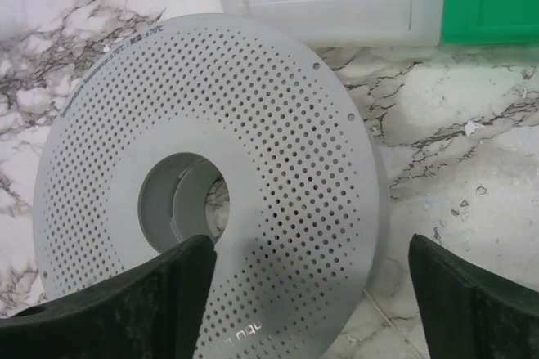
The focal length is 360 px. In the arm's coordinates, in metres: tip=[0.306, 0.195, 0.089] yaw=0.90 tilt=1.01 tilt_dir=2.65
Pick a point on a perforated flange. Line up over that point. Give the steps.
Perforated flange: at (211, 98)
Going straight down, the gripper lands at: (316, 243)
Offset right in the image: about -0.052 m
Offset up in the image: about 0.071 m
Image right, in the arm's axes = (cos(yaw), sin(yaw)) = (cos(0.90), sin(0.90)) = (0.622, 0.783)
Image up, in the arm's axes = (-sin(yaw), cos(yaw)) = (-0.783, 0.622)
Move = offset right * image right + offset up * image up = -0.052 * (0.622, 0.783) + 0.071 * (-0.783, 0.622) = (-0.088, 0.003) m
New position = tip + move = (0.306, 0.195) + (-0.088, 0.003) = (0.218, 0.198) m
Distance to move = sqrt((-0.088)^2 + 0.003^2) = 0.088 m
Lined up to begin with (within 0.02 m)? 0.088 >= 0.02, so no
